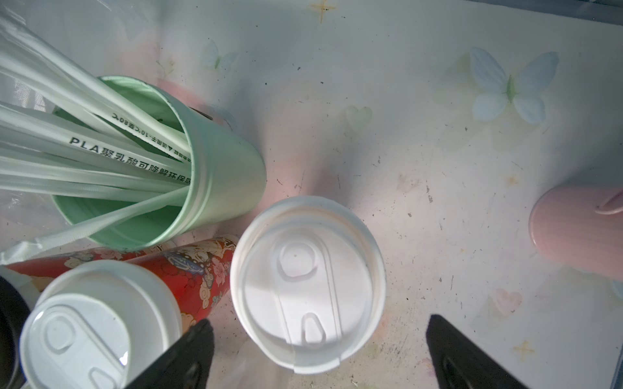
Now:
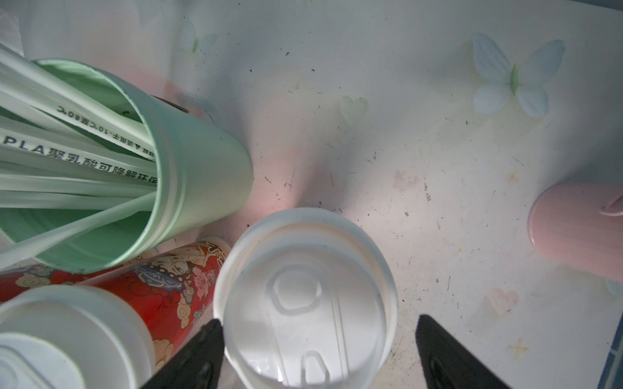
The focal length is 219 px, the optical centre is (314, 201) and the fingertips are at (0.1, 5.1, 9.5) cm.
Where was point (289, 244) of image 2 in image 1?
[292, 222]
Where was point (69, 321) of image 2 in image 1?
[119, 287]
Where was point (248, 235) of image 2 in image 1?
[258, 218]
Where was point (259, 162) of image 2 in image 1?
[271, 166]
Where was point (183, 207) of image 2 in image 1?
[208, 200]
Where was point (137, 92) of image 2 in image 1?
[177, 102]
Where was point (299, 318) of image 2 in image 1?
[299, 284]
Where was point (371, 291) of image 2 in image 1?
[360, 261]
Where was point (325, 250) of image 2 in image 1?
[321, 227]
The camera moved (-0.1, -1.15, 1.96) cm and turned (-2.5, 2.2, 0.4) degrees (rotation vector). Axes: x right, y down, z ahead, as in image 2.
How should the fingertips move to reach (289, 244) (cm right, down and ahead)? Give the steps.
In image 1: (292, 222)
Lens distortion: small
With the camera's turn undone = (292, 222) rotated by (2.5, -2.2, -0.4) degrees = (284, 213)
Shift in y = 213 - 244 = -31 px
Pixels from centre = 213 - 201 = 12 px
Depth = (focal length · move down - pixels from centre · move ahead) / shift = (219 · (-1.15) - 12 · 1.96) / (-31) = (-251.85 - 23.52) / (-31) = -275.37 / (-31) = 8.9 cm
Right of the camera = (x - centre x) · depth / focal length = (289 - 314) · 8.9 / 219 = -1.0 cm
Down from the camera = (y - centre y) · depth / focal length = (244 - 201) · 8.9 / 219 = 1.7 cm
Offset = (right, down, depth) - fingertips = (-1.0, 1.7, 8.9) - (0.1, 5.1, 9.5) = (-1.1, -3.4, -0.6) cm
Between the fingers? no
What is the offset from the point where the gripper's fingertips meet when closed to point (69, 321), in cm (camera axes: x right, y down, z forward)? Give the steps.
In image 1: (119, 287)
Lens distortion: small
With the camera's turn undone = (119, 287) rotated by (2.5, -2.2, -0.4) degrees = (107, 280)
Shift in y = 280 - 321 = -41 px
Pixels from centre = 280 - 201 = 79 px
Depth = (focal length · move down - pixels from centre · move ahead) / shift = (219 · (-1.15) - 79 · 1.96) / (-41) = (-251.85 - 154.84) / (-41) = -406.69 / (-41) = 9.9 cm
Right of the camera ≈ -11.2 cm
Down from the camera ≈ 5.1 cm
Offset = (right, down, depth) - fingertips = (-11.2, 5.1, 9.9) - (0.1, 5.1, 9.5) = (-11.3, 0.0, 0.4) cm
Between the fingers? no
